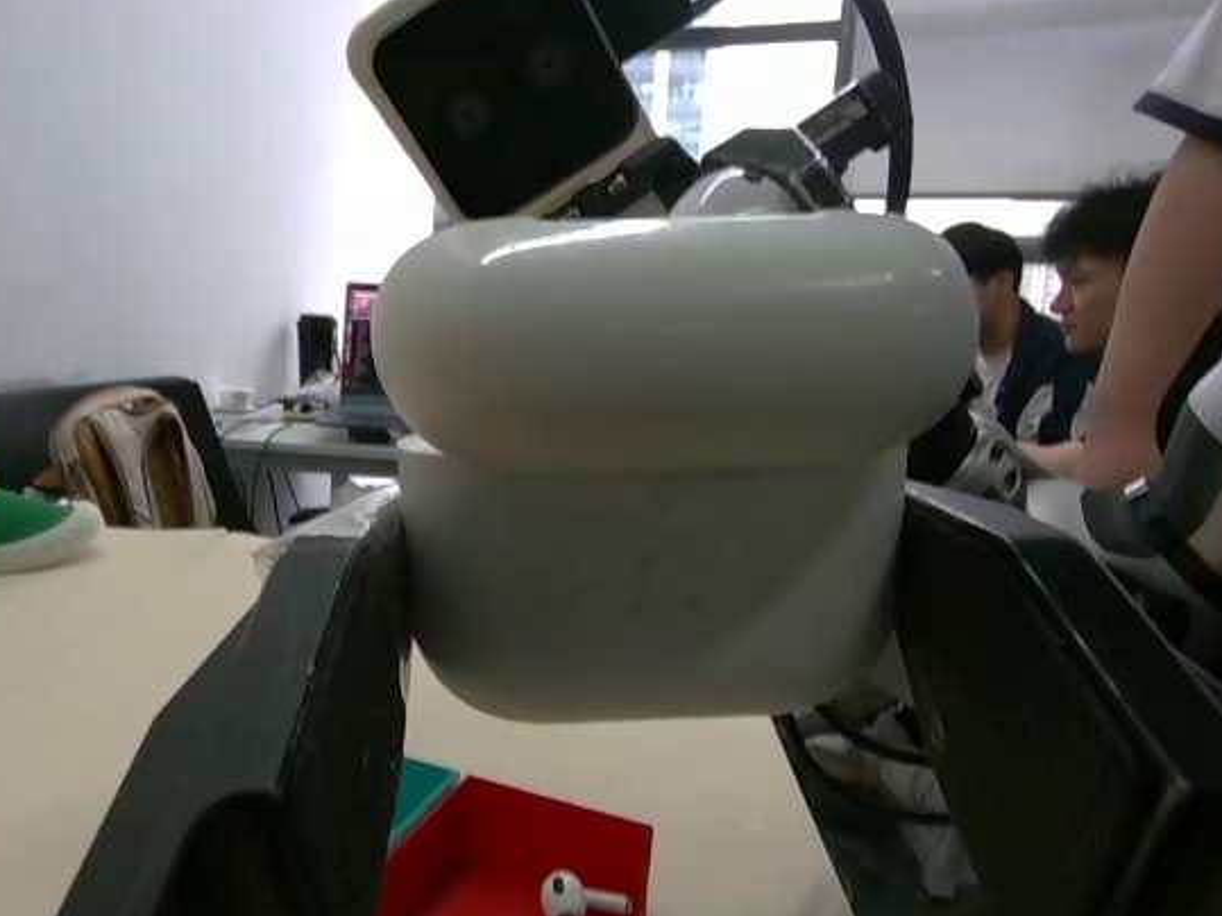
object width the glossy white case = 5cm
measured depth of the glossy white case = 9cm
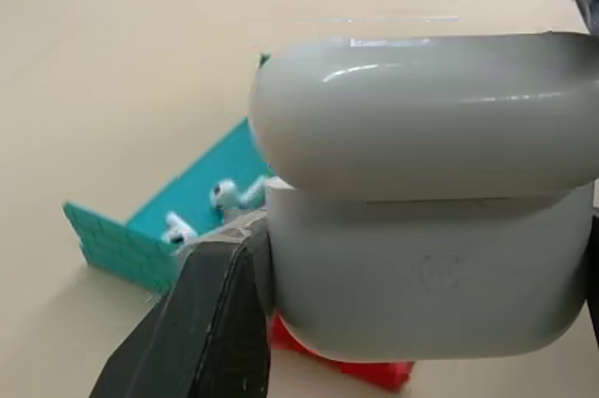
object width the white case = 5cm
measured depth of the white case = 8cm
